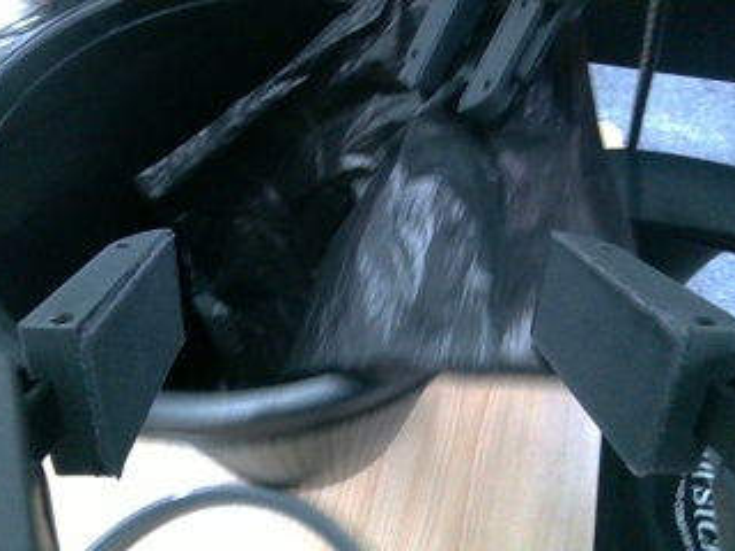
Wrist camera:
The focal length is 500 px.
in the picture how much farther away the point at (494, 455) is than the point at (178, 74)
A. 22.7 centimetres
B. 11.1 centimetres
=> B
Find the distance between the point at (246, 526) and the camera.
A. 17.3 centimetres
B. 8.5 centimetres
C. 4.1 centimetres
D. 35.4 centimetres
=> D
Report the depth value at the point at (529, 398).
A. 41.3 centimetres
B. 90.0 centimetres
=> A
From this vantage point, how far off is the point at (207, 95)?
A. 91.4 centimetres
B. 16.4 centimetres
C. 51.6 centimetres
D. 29.1 centimetres
=> D
Is the point at (168, 283) at less than 20 centimetres from the camera?
A. Yes
B. No
=> A
